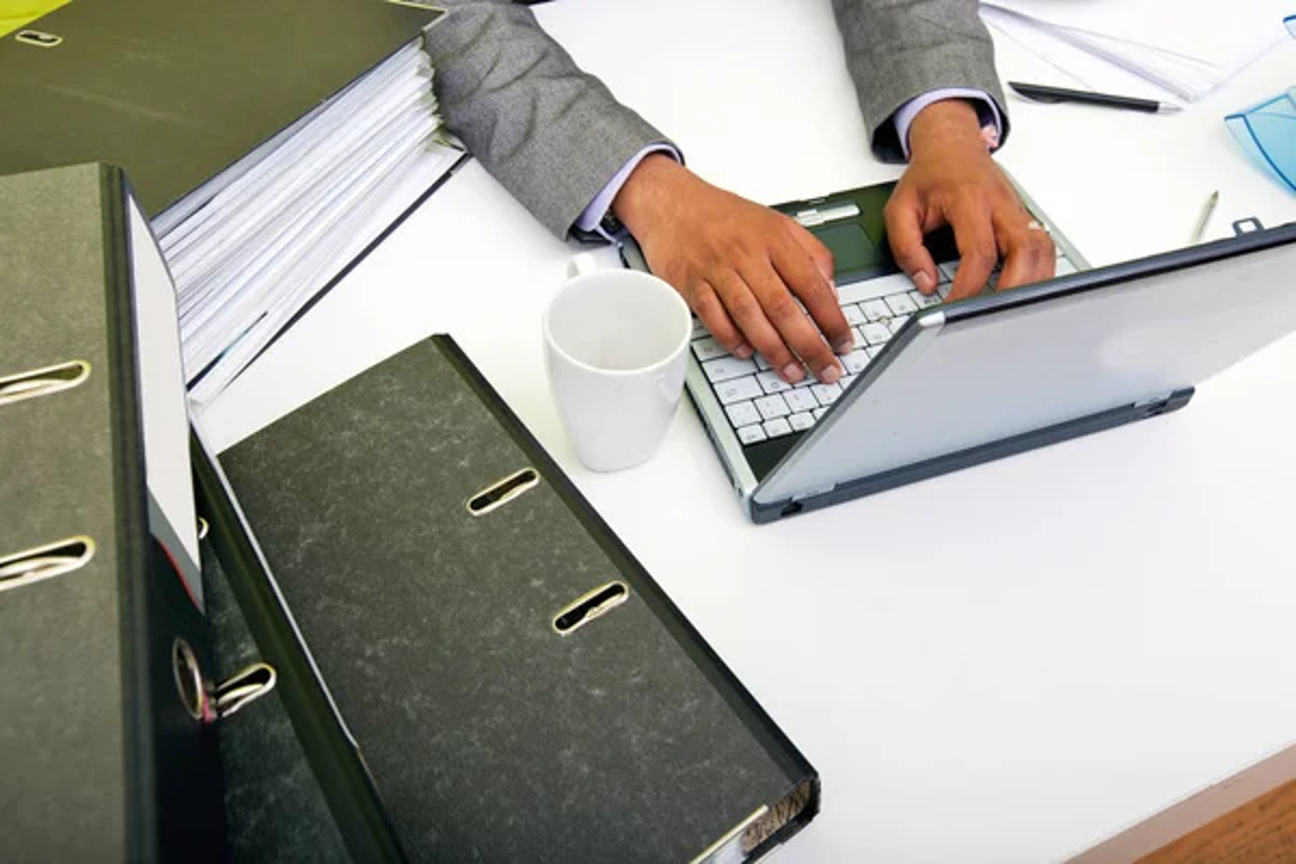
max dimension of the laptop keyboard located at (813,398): 224 millimetres.
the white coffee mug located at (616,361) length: 112 millimetres.
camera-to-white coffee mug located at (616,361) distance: 711 millimetres.
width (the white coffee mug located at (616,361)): 76 millimetres.
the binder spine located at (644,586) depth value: 613 millimetres.
